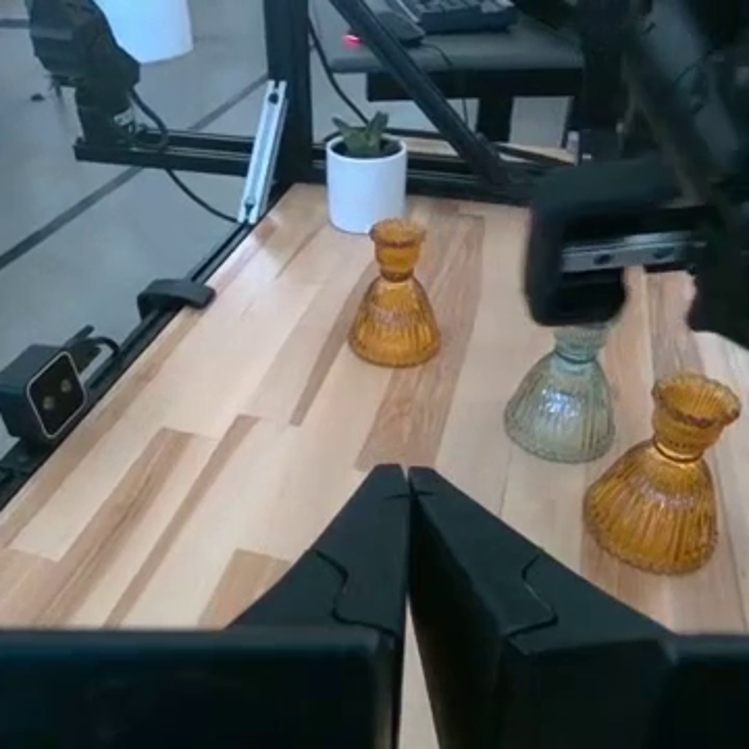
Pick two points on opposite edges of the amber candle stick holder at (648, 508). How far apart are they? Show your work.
Real size ~ 9.9 cm
Edges: (642, 568), (676, 375)
Size in pixels = sqrt((676 - 642)**2 + (568 - 375)**2) = 196 px
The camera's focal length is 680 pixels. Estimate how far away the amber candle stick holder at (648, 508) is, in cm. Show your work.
Depth = focal length * real size / size in pixels = 680 * 9.9 / 196 = 34.3 cm
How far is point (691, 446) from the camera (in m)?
0.316
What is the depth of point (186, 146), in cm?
77.2
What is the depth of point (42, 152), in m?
2.949
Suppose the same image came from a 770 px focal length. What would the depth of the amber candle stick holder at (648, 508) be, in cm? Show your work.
Depth = focal length * real size / size in pixels = 770 * 9.9 / 196 = 38.9 cm
